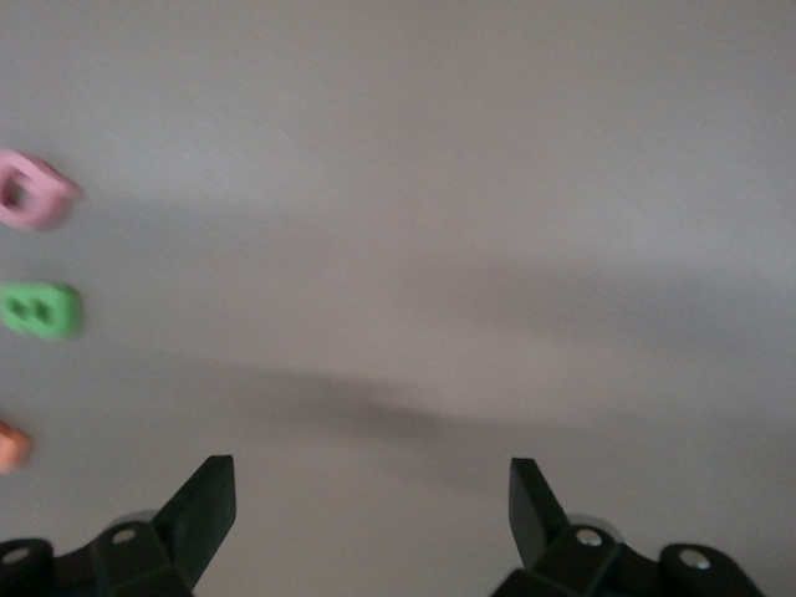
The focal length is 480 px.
Question: How far must the fingertips go to be at the pink Q-shaped letter at (45, 195) (millimeters)? Answer in JSON.
Answer: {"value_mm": 195}

